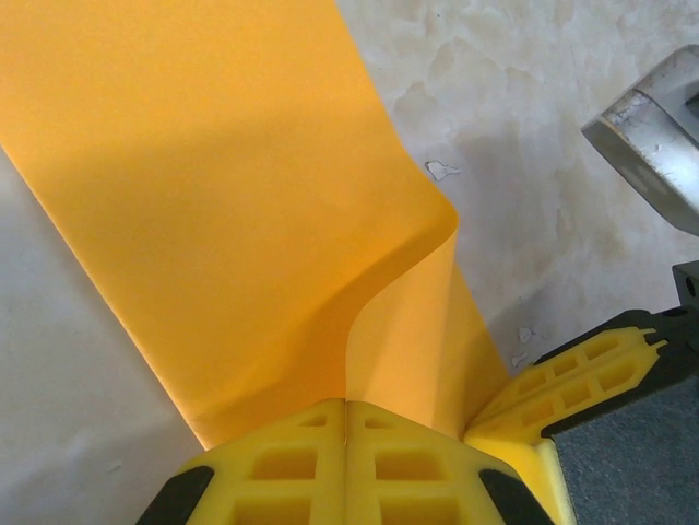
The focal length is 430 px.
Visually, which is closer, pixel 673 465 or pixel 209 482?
pixel 209 482

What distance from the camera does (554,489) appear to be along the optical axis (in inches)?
4.23

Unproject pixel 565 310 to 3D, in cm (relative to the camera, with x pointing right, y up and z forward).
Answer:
(9.7, -1.9, 18.5)

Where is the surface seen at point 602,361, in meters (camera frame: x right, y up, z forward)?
(0.075, -0.027, 0.122)

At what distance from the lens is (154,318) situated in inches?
3.66

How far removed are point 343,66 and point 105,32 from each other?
6.4 cm

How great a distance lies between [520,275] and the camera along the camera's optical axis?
0.169 metres

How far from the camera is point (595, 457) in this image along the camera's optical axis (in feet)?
0.336

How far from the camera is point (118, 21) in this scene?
0.094m

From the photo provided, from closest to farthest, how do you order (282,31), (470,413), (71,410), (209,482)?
1. (209,482)
2. (71,410)
3. (282,31)
4. (470,413)

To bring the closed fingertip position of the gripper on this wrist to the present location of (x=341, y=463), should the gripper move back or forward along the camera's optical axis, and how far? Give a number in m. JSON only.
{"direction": "back", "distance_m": 0.028}

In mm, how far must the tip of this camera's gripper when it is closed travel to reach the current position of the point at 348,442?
22

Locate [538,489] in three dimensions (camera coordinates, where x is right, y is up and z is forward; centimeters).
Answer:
(5.1, -5.8, 11.1)

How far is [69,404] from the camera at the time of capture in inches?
3.28

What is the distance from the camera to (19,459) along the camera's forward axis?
0.257 feet

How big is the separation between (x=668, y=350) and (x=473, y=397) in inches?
2.35

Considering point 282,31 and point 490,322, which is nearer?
point 282,31

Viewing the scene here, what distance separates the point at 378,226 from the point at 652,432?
0.278 ft

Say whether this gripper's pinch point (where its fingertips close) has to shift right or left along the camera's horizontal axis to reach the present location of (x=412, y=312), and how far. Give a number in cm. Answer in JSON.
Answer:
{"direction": "right", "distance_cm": 2.1}

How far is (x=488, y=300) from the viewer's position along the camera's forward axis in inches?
6.17

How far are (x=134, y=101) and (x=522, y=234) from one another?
0.473ft

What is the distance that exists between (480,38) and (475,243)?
84mm

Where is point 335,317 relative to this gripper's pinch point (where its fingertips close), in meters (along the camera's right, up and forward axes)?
(-0.003, 0.020, 0.025)

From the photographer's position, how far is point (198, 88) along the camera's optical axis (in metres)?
0.103

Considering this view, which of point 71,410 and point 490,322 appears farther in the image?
point 490,322

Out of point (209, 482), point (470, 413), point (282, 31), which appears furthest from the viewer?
point (470, 413)

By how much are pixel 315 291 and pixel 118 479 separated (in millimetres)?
61
